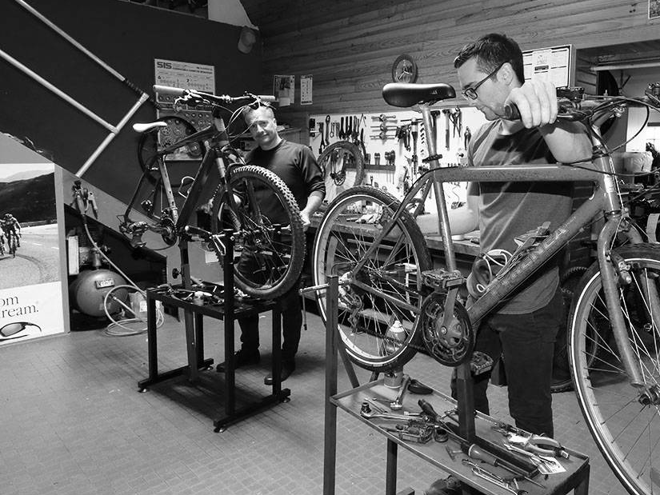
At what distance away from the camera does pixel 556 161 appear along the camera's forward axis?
163cm

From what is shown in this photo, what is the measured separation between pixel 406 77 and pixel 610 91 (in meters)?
1.53

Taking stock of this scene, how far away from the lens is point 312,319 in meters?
4.86

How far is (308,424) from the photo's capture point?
2.87m

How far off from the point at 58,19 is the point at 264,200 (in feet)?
9.80

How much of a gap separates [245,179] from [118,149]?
113 inches

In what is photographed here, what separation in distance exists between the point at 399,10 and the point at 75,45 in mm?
2769

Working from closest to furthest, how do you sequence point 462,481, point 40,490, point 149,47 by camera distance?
point 462,481
point 40,490
point 149,47

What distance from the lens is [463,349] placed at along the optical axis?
61.4 inches

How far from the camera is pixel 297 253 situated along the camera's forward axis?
2.66m

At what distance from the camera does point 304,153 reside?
135 inches

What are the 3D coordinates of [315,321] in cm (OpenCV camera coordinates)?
(-12, 64, 477)

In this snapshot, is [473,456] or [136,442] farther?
[136,442]

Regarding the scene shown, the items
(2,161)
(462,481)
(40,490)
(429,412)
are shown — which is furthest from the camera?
(2,161)

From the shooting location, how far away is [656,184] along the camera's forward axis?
136 centimetres

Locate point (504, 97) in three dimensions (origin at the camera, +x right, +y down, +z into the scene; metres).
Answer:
(0.54, -0.46, 1.69)

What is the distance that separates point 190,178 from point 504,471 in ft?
10.4

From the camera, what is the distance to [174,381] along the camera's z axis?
11.5ft

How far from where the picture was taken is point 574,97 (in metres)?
1.33

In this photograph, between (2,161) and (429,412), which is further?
(2,161)

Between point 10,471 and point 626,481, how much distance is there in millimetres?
2458

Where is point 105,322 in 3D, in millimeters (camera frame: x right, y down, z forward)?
(-1777, 601, 4551)
